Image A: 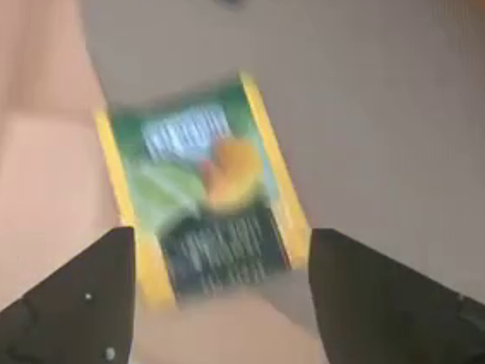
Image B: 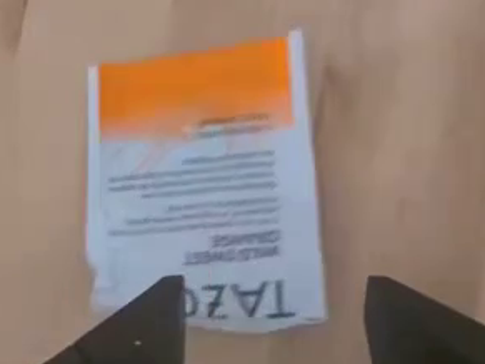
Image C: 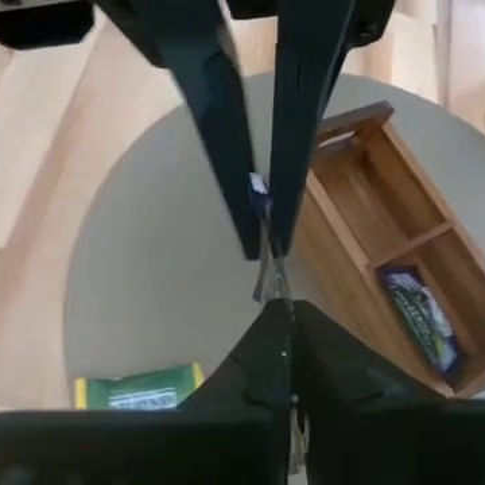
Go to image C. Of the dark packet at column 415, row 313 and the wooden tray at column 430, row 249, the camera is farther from the wooden tray.
